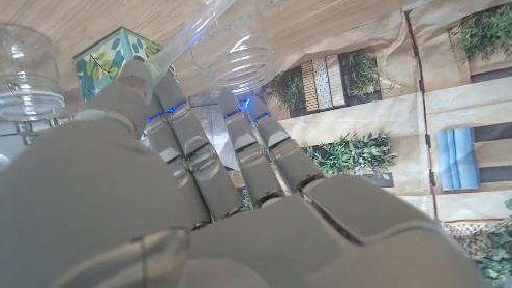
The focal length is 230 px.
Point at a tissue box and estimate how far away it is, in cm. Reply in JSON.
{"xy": [122, 47], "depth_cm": 32.7}
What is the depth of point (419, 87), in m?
0.496
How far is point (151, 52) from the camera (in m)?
0.364
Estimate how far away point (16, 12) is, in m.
0.258
